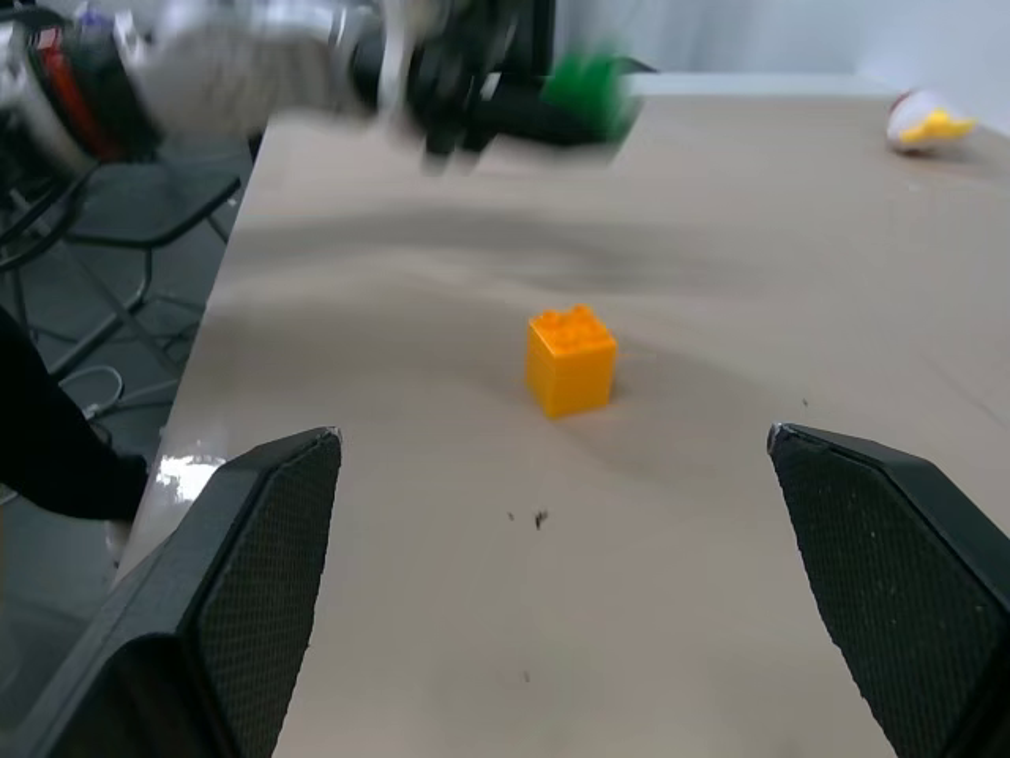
Query: Let's figure out how wide the yellow cube is. No need to be exact. Use a full sentence.
Result: The real-world width of the yellow cube is close to 4 cm.
